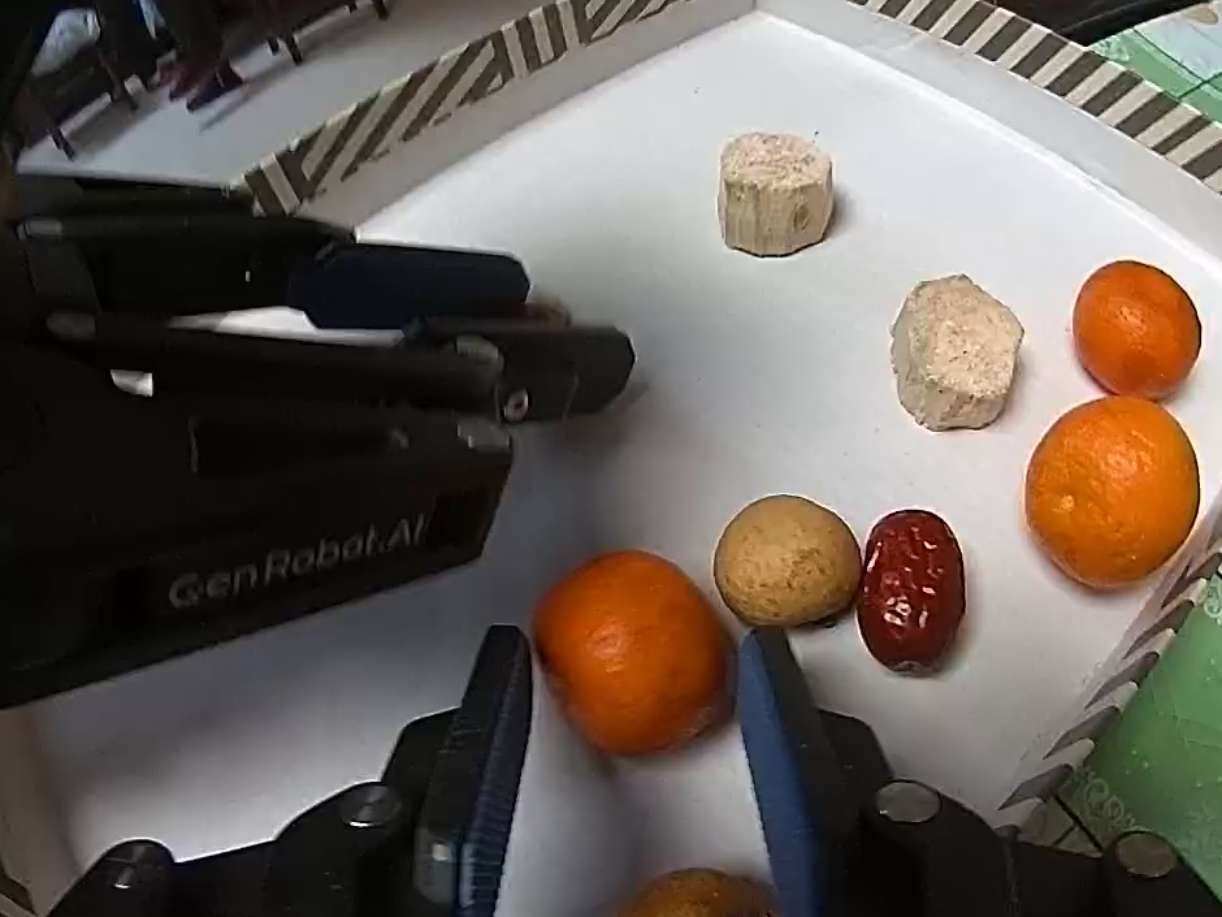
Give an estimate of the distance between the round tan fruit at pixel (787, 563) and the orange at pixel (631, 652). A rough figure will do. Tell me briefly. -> Roughly 30 mm.
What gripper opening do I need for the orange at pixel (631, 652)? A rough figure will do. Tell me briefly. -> Approximately 28 mm.
